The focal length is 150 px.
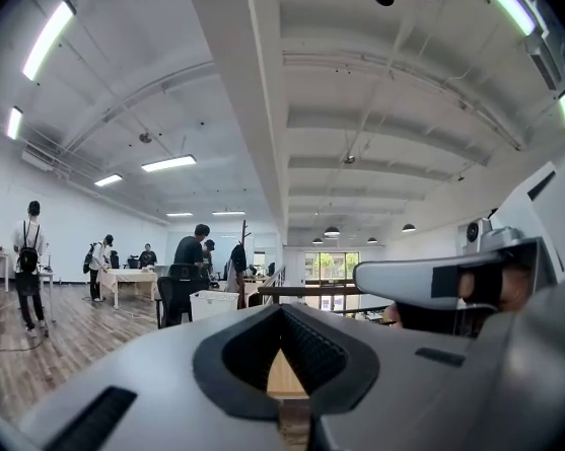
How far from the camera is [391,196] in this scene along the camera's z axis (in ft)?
14.635

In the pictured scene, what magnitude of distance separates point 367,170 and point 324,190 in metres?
1.505

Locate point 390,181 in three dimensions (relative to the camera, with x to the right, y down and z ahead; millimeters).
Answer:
(3182, -1304, 3930)

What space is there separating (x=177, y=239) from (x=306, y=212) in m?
4.776

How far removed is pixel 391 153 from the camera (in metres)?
2.938

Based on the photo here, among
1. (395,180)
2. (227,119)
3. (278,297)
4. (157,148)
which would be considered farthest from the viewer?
(395,180)

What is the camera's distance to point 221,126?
2.299 meters

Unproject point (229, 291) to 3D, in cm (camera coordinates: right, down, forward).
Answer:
(-54.3, 68.2, 144.5)

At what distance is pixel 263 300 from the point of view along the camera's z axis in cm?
127.5

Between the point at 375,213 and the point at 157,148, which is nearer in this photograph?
the point at 157,148

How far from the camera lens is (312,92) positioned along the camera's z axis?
1.810 metres

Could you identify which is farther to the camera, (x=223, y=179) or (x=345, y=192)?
(x=345, y=192)

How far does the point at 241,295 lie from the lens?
1468 millimetres

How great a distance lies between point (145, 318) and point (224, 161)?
359.1 cm

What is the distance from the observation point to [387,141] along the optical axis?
2.587 metres

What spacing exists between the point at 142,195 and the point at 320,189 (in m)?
5.840

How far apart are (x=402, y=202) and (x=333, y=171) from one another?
3280 mm

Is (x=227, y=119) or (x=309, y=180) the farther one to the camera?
(x=309, y=180)

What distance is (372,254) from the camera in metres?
5.615

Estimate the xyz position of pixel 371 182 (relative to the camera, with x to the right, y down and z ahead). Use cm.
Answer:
(264.3, -127.1, 410.0)

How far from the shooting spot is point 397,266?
3.07 inches

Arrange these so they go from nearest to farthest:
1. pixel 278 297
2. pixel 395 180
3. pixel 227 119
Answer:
pixel 278 297 < pixel 227 119 < pixel 395 180

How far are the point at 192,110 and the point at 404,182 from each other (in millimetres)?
5503
